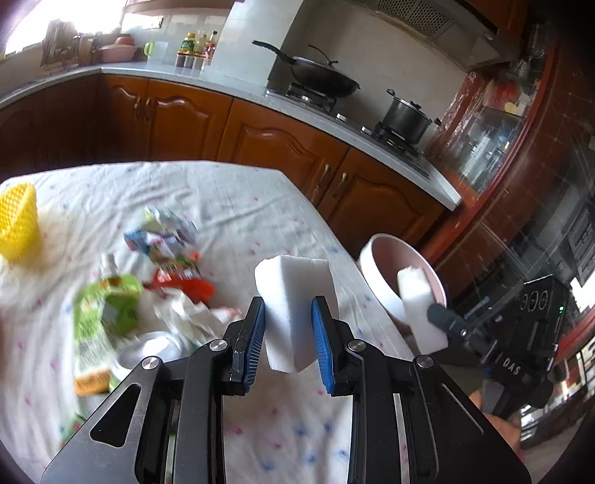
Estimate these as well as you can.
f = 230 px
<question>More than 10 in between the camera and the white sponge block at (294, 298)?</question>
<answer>No</answer>
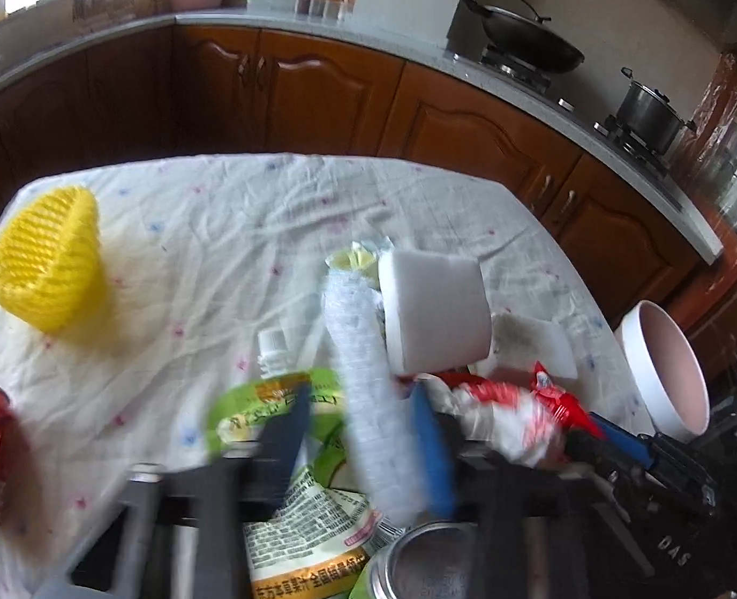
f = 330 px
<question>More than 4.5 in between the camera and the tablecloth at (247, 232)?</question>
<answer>Yes</answer>
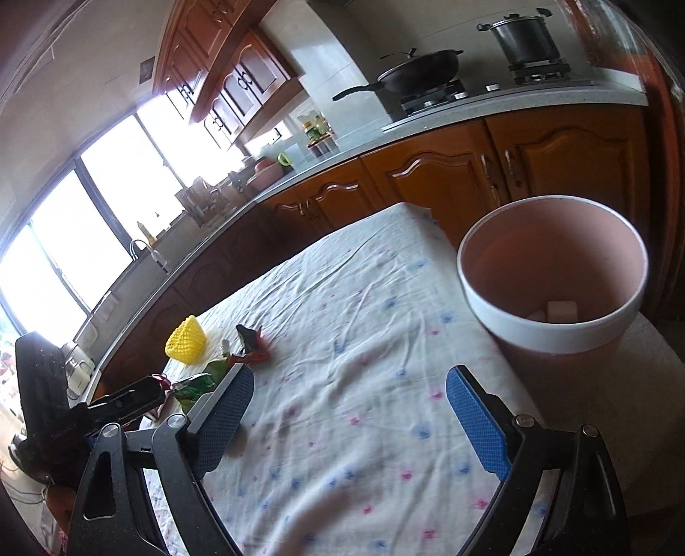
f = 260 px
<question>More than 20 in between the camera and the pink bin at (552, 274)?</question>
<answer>No</answer>
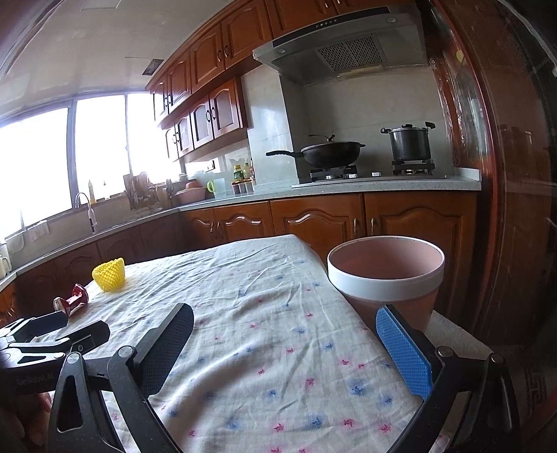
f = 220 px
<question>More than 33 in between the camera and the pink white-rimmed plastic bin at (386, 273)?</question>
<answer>No</answer>
